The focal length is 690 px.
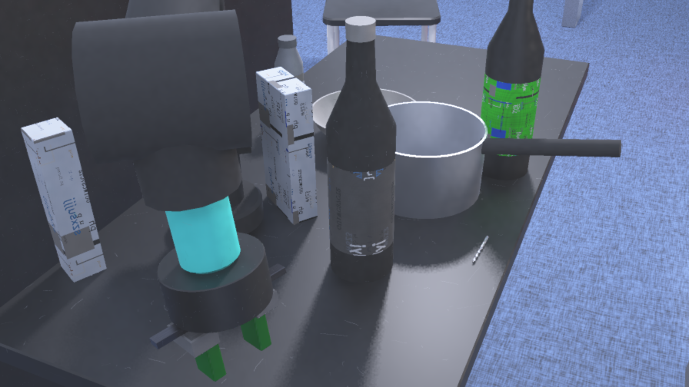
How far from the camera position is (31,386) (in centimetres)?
109.1

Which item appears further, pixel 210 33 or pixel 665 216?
pixel 665 216

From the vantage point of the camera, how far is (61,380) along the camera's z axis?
0.714 meters

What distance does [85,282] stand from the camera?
2.679 feet

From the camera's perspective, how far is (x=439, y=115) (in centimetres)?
101.2

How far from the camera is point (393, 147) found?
0.737m

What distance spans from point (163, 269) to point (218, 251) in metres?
0.048

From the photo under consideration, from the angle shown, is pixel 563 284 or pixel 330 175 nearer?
pixel 330 175

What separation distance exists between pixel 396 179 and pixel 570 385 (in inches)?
38.72

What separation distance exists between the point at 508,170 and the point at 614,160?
1.718 metres

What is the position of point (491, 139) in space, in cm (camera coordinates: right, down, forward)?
(19.3, -7.1, 90.3)

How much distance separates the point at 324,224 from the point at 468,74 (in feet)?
1.885

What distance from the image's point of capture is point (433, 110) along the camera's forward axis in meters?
1.011

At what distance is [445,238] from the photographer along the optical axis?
881 millimetres

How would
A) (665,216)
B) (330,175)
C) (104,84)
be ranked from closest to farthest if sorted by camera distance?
(104,84) < (330,175) < (665,216)

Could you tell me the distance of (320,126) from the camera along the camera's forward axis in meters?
1.057

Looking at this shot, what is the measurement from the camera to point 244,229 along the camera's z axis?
0.884 metres

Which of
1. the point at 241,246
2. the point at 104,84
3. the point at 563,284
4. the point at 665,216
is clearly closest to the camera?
the point at 104,84

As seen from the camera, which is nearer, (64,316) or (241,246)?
(241,246)

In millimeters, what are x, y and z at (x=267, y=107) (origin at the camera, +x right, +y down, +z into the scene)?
(-97, -109, 873)

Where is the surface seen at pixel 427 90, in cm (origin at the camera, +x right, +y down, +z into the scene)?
(15.3, -19.0, 127.9)

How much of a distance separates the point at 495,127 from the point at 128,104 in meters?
0.668

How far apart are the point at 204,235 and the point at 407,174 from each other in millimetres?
470
